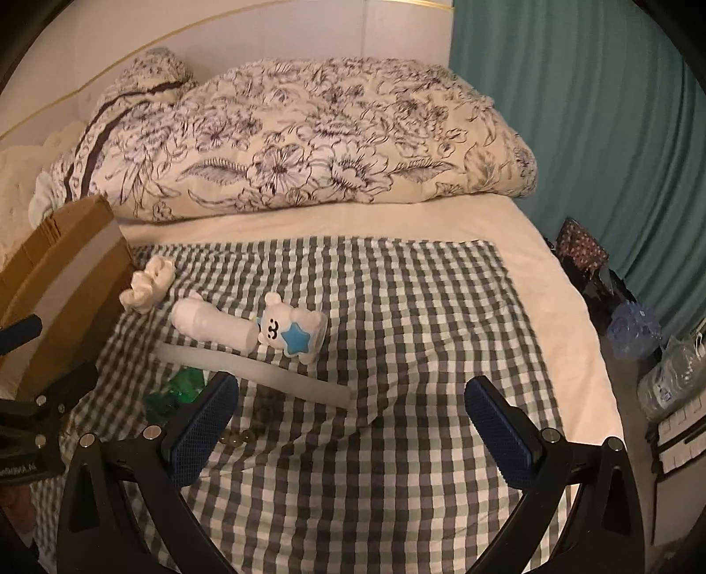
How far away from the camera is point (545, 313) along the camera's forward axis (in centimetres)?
27.5

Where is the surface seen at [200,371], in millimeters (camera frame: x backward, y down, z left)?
(-237, 75, 153)

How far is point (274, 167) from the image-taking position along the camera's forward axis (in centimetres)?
38.5

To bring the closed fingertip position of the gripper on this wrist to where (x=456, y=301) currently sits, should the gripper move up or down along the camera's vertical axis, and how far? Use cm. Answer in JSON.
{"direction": "up", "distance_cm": 3.1}

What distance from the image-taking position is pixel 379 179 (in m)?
0.413

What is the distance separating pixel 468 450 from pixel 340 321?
17.4 cm

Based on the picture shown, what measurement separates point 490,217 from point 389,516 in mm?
468

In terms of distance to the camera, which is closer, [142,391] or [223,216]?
[142,391]

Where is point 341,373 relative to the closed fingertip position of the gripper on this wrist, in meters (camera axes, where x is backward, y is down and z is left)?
(-0.113, 0.034, 0.011)

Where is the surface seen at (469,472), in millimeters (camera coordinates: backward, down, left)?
(-170, 141, -94)

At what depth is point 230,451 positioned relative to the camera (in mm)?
183

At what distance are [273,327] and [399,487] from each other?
0.567 ft

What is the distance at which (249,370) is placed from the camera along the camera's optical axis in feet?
0.790

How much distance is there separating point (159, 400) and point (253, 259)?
0.218m

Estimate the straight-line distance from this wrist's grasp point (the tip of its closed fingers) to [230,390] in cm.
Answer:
5.9

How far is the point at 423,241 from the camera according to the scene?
354 millimetres

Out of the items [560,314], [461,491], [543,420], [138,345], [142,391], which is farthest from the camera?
[560,314]

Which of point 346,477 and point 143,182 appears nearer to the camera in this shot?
point 346,477

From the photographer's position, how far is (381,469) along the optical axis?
178 millimetres

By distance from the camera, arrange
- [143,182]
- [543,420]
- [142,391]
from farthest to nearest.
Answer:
[143,182]
[142,391]
[543,420]

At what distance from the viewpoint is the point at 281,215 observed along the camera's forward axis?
0.429 m

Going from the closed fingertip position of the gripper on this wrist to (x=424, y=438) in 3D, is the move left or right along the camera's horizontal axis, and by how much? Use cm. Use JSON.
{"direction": "right", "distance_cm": 5.8}

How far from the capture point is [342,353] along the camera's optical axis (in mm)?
254

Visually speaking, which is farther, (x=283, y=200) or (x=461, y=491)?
(x=283, y=200)

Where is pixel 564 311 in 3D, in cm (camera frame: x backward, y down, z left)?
(-27.8, 1.9, -27.8)

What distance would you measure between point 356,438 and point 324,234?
0.279 m

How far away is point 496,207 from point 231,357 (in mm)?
510
